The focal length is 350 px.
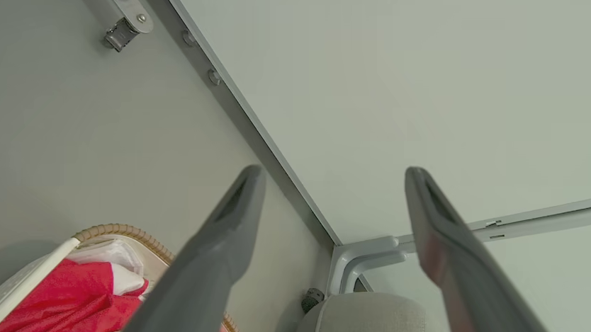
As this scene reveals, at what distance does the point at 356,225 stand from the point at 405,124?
0.341 m

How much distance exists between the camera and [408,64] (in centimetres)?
62.2

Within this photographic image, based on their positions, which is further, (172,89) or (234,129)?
(234,129)

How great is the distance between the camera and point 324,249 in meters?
1.064

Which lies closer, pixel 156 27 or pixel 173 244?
pixel 173 244

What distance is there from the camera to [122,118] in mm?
590

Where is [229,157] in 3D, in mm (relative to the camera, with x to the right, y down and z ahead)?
(-148, -20, 796)

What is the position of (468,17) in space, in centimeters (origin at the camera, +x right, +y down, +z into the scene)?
(28.7, -24.9, 54.3)

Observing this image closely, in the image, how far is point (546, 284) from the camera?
888 mm

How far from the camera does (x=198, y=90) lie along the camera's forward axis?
763mm

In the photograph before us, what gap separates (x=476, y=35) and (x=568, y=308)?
34.64 inches

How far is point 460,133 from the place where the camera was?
0.680m

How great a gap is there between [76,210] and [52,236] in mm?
46

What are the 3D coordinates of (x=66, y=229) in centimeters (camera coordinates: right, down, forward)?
(-30.4, 8.4, 47.9)

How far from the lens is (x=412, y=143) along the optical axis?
724mm

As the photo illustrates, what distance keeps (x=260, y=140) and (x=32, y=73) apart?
511 mm

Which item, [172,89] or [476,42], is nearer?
[476,42]

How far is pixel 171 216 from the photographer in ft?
2.048

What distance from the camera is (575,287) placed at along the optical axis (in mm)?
865

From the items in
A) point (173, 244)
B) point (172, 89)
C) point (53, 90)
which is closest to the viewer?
point (53, 90)

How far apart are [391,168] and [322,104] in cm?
22.0

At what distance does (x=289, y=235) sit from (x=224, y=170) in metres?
0.268

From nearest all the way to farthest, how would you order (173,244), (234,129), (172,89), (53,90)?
(53,90), (173,244), (172,89), (234,129)
